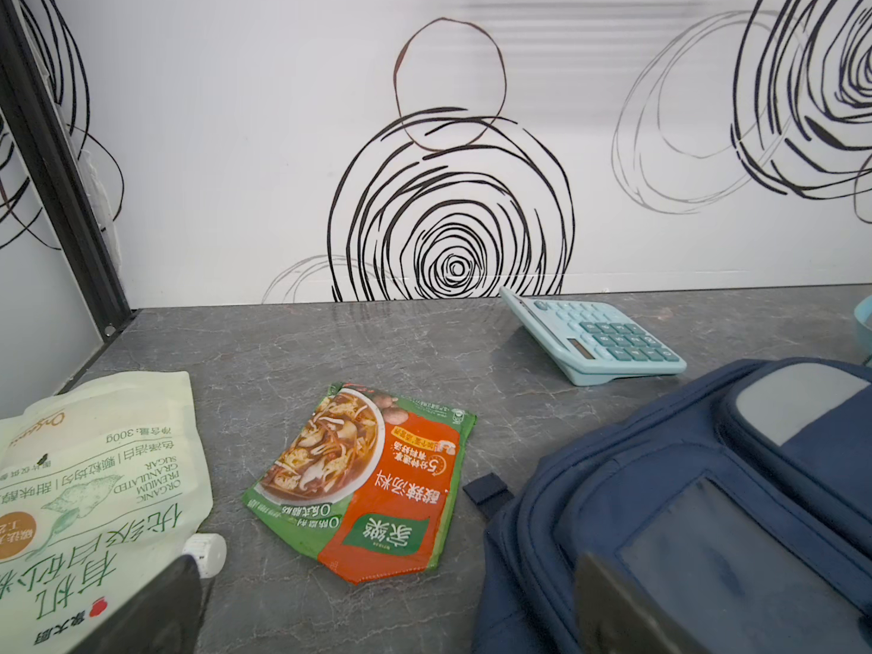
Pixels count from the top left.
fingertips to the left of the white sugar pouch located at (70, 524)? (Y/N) N
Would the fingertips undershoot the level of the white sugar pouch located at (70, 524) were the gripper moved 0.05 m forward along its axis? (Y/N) Y
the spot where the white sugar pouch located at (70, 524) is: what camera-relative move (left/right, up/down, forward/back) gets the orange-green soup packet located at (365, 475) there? left by 0.177 m, down by 0.019 m, back by 0.026 m
